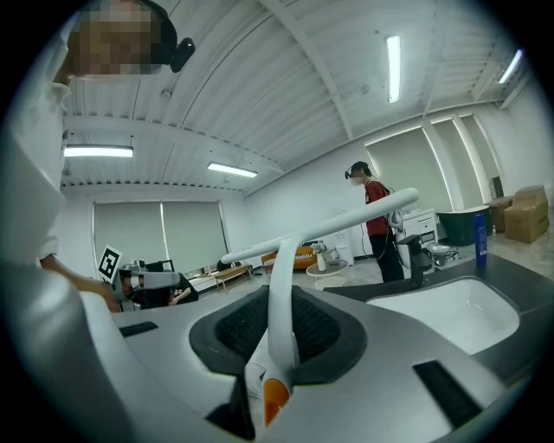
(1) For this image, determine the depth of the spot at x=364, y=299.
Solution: Approximately 41.0 centimeters
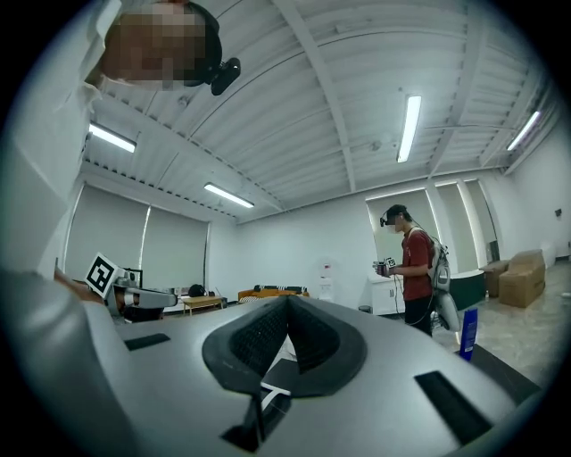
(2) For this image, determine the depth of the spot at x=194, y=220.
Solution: Approximately 349.0 centimeters
